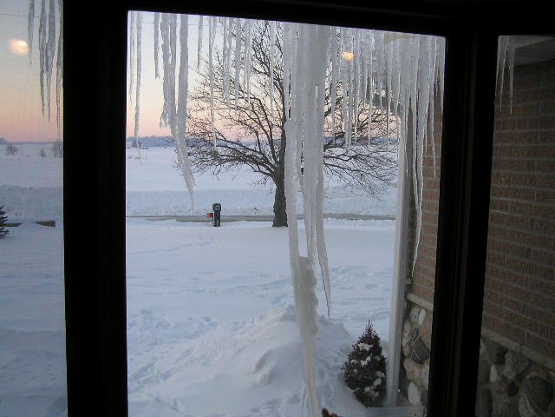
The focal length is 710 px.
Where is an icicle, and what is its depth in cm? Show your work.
Location: (421, 130)
Opposite edges: (413, 271), (425, 36)
Size in pixels = sqrt((425 - 413)^2 + (271 - 36)^2) = 235 px
Real size ≈ 117.8 cm
Depth = focal length * real size / size in pixels = 710 * 117.8 / 235 = 355.9 cm
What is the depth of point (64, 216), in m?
2.517
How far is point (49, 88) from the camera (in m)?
2.499
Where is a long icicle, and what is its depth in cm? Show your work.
Location: (183, 109)
Opposite edges: (181, 15), (192, 211)
Size in pixels = sqrt((192 - 181)^2 + (211 - 15)^2) = 196 px
Real size ≈ 79.4 cm
Depth = focal length * real size / size in pixels = 710 * 79.4 / 196 = 287.6 cm
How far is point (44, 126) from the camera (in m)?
2.502
